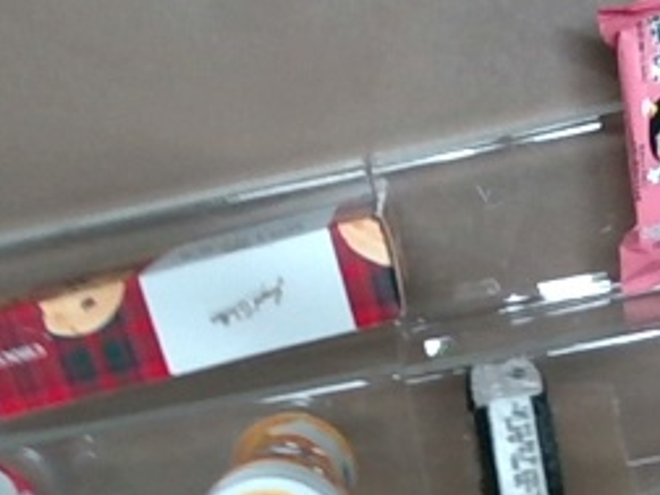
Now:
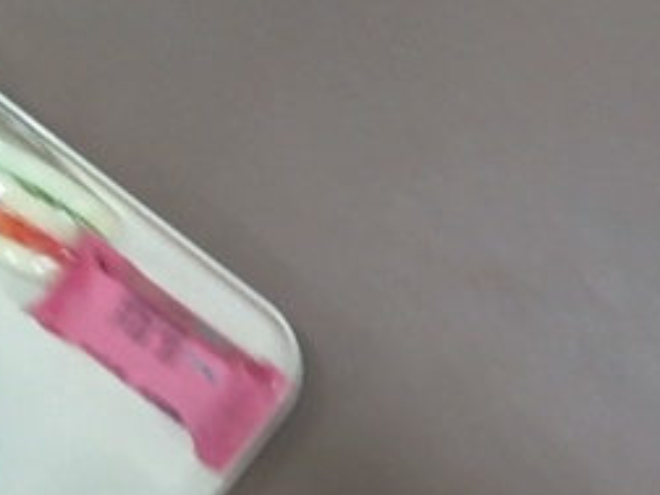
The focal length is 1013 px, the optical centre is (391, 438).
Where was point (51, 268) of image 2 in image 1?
out of view
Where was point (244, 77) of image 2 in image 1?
out of view
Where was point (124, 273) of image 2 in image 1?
out of view
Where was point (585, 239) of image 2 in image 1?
out of view
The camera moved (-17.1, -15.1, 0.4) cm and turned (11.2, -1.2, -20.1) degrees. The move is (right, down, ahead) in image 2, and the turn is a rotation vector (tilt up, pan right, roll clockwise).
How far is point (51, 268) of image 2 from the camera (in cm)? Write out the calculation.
Match in image 1: out of view, so can't triangulate
Estimated depth ≈ 48.7 cm
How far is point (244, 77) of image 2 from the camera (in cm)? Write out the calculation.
Match in image 1: out of view, so can't triangulate
Estimated depth ≈ 48.7 cm
